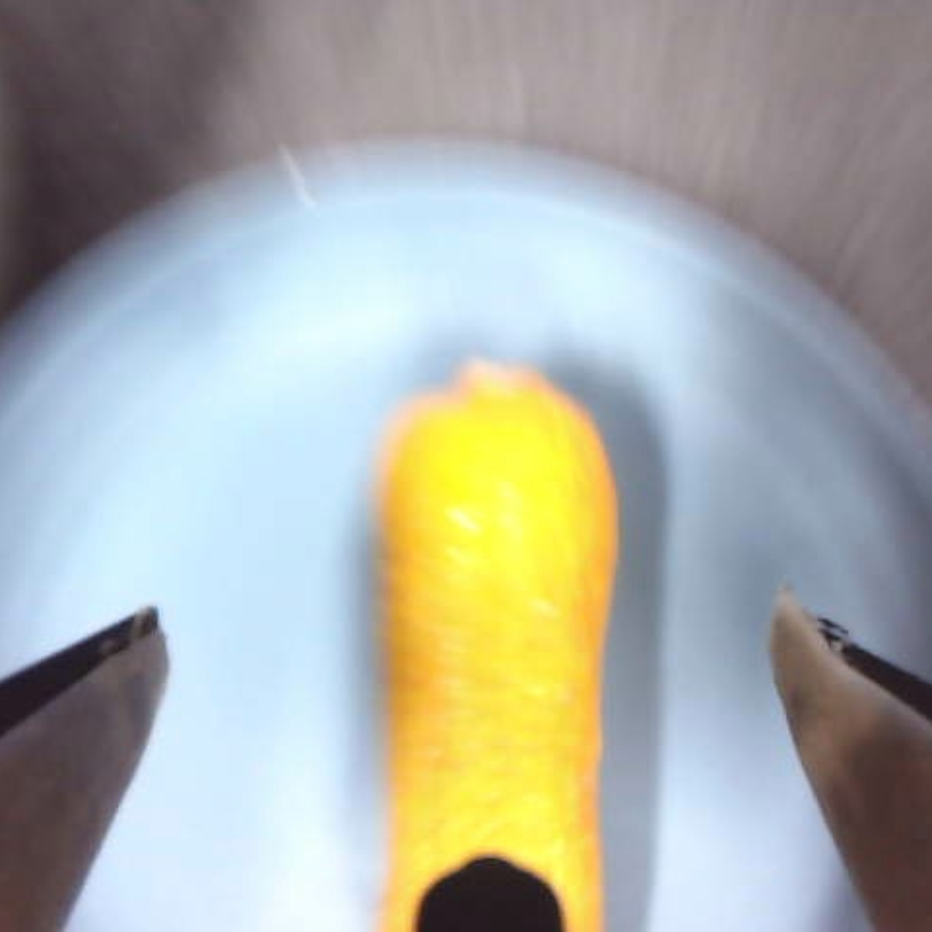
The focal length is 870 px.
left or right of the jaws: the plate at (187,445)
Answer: Left
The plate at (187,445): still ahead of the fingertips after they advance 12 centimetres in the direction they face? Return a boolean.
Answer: False
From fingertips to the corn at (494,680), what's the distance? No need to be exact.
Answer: 1 centimetre
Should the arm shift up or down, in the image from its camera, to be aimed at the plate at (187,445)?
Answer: Up
